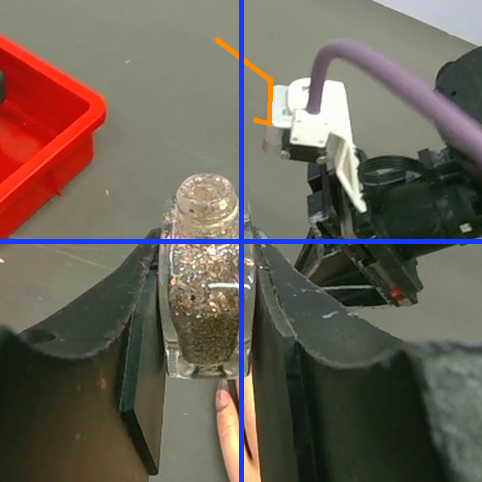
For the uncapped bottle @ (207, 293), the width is 0.020 metres.
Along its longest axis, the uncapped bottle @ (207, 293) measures 0.047 metres.
